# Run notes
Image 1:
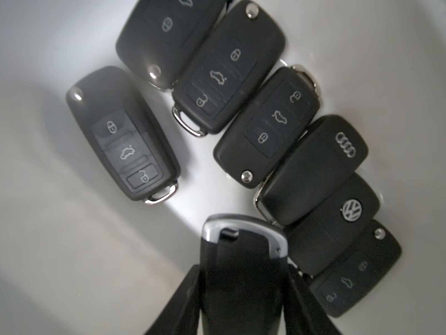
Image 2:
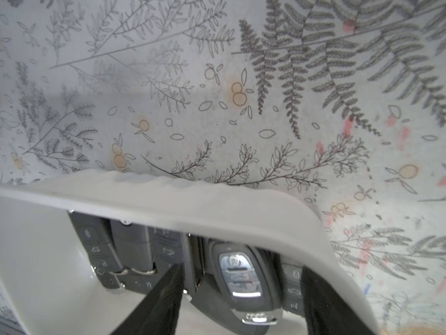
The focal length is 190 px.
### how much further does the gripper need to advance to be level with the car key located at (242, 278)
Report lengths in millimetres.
18

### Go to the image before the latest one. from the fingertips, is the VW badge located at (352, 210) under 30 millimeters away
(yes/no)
No

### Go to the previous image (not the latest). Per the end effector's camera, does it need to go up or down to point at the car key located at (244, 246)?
up

